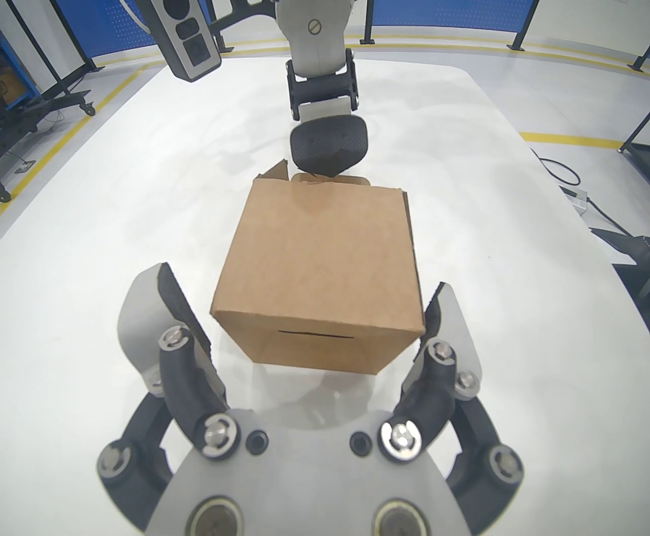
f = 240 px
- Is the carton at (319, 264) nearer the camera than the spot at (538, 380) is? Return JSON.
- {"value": true}
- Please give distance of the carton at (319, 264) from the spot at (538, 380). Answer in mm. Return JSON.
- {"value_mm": 168}
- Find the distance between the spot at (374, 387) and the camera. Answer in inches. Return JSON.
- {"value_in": 5.9}
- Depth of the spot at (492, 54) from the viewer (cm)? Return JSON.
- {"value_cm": 203.1}
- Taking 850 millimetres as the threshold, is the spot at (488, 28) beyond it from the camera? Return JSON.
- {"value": true}
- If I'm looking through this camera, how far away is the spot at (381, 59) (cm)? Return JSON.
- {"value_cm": 200.7}
